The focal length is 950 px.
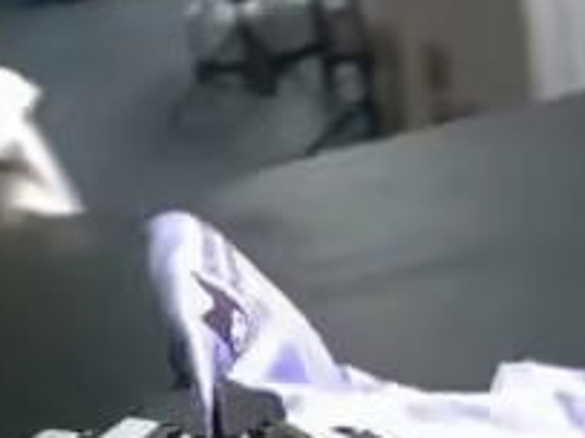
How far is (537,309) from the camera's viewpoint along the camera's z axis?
1.533 ft

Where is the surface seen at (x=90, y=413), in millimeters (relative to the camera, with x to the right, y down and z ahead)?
(-96, 92, 444)

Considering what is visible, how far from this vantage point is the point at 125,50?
4587mm

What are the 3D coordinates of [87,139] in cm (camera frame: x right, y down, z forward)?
(-76.0, -29.3, 342.9)

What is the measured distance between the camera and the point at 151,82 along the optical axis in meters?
3.971

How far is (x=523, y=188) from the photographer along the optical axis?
585 mm

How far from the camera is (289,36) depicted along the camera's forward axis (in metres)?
3.761

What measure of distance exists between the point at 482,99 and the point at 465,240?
1.172 meters

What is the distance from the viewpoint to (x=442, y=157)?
0.648 metres

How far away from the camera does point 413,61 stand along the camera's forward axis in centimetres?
193.0

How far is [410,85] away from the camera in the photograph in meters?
1.981

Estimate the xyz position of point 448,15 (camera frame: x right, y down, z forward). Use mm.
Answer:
(267, -357, 1696)

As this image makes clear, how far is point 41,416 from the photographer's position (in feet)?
1.466

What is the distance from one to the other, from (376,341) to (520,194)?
0.168m
